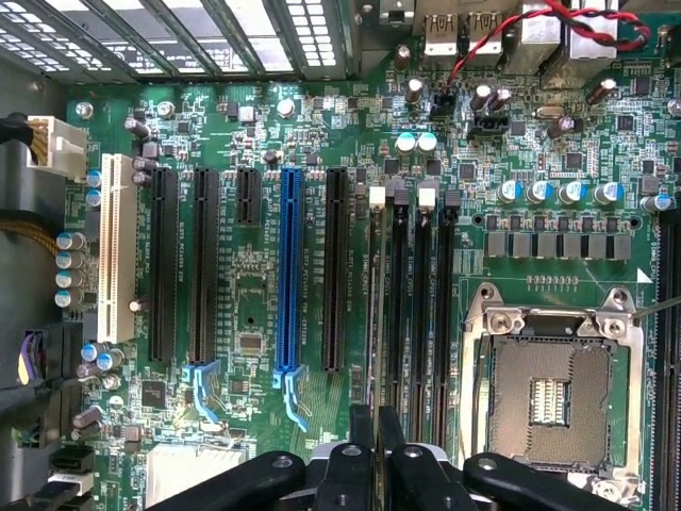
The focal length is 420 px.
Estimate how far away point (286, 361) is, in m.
0.189
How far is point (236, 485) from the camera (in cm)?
8.4
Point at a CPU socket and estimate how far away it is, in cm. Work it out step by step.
Pixel: (554, 395)
Edge pixels: (461, 384), (642, 391)
Span in pixels = √((642 − 461)² + (391 − 384)²) = 181 px
Actual span ≈ 7.8 cm
Distance = focal length × actual span ÷ span in pixels = 420 × 7.8 ÷ 181 = 18.1 cm
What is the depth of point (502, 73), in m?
0.185
